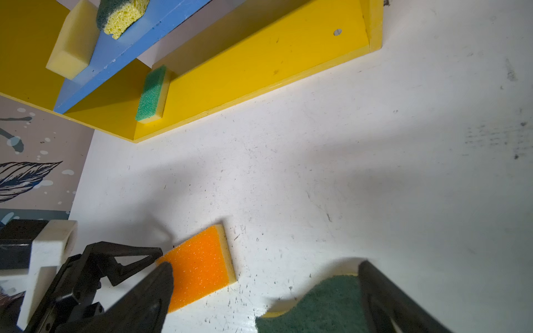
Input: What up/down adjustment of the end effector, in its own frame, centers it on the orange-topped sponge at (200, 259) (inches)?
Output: down by 4.9
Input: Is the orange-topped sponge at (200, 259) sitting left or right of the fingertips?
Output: left
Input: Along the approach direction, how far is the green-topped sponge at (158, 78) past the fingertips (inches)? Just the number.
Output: 15.0
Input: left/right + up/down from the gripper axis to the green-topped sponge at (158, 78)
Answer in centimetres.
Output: left by 22.9 and up by 5.9
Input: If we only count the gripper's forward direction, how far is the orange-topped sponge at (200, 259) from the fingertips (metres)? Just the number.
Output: 0.103
